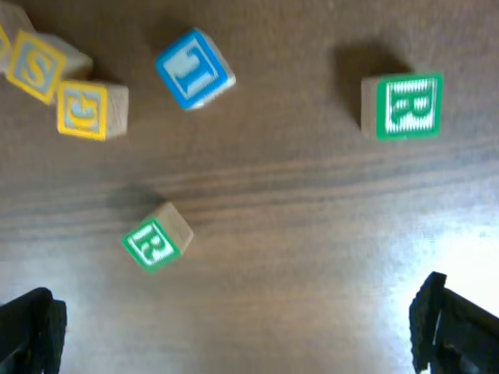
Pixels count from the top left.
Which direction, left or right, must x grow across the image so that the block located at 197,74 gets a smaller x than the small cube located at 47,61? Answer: Left
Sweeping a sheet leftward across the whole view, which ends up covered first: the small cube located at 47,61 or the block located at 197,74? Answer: The block
